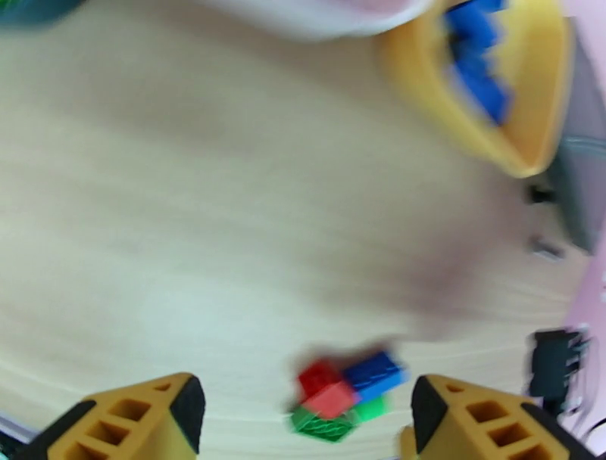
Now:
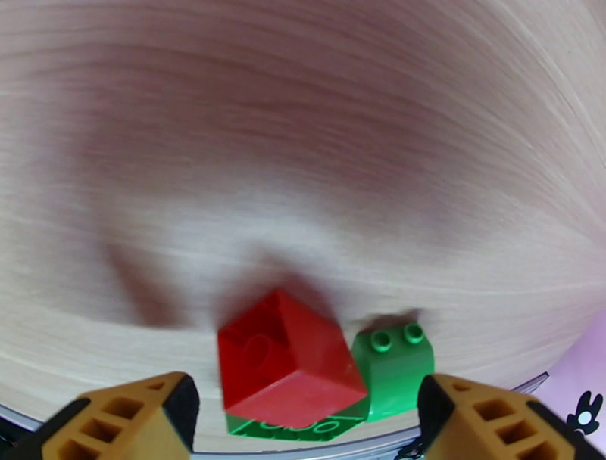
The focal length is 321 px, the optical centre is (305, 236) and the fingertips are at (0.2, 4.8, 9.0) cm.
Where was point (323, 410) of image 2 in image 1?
[340, 408]
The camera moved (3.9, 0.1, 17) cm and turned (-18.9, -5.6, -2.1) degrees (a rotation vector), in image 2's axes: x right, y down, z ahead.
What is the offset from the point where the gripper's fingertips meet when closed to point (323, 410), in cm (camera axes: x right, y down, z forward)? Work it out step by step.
In image 1: (340, 408)
Lens distortion: too large to triangulate
Depth by eye ≈ 9.7 cm
Right of the camera ≈ 0.6 cm
Down from the camera ≈ 6.0 cm
Offset = (right, down, depth) − fingertips = (0.6, 6.0, 9.7) − (0.2, 4.8, 9.0) = (0.4, 1.2, 0.7) cm
If I closed now, would that point be between the fingertips? maybe
